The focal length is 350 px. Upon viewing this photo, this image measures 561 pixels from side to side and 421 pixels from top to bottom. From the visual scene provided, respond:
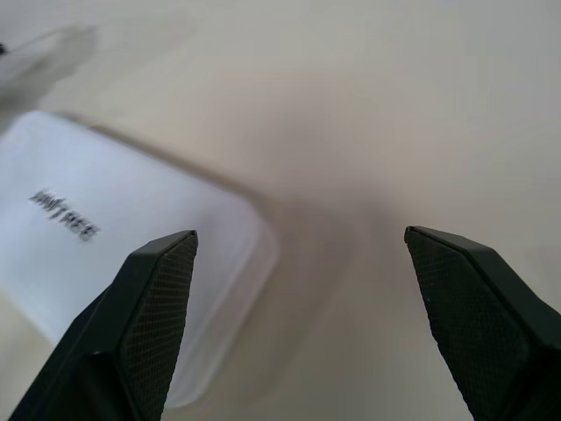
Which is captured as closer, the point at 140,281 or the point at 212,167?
the point at 140,281

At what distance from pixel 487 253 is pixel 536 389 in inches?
1.04

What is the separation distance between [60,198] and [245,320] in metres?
0.11

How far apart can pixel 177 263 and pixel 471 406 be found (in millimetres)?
71

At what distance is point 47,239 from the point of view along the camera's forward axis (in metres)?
0.16

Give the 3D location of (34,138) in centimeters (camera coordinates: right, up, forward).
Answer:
(-14.1, 4.2, 19.9)

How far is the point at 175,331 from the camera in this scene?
0.08 m

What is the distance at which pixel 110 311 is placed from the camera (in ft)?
0.20

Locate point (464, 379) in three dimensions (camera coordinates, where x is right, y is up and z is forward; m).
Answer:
(0.039, -0.035, 0.071)

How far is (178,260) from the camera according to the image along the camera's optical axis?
8.6cm

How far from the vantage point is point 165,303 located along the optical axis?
7.4cm

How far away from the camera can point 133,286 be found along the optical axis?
0.214 feet

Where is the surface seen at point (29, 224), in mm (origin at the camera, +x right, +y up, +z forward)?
(-118, -7, 163)

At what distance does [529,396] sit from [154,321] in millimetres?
68

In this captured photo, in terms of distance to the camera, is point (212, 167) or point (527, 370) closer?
point (527, 370)

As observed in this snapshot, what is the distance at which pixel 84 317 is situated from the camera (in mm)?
61

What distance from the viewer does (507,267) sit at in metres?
0.07

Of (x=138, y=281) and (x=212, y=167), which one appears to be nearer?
(x=138, y=281)

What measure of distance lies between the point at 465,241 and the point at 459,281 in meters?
0.01

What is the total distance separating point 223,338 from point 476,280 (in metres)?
0.09

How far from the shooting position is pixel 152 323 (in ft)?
0.22
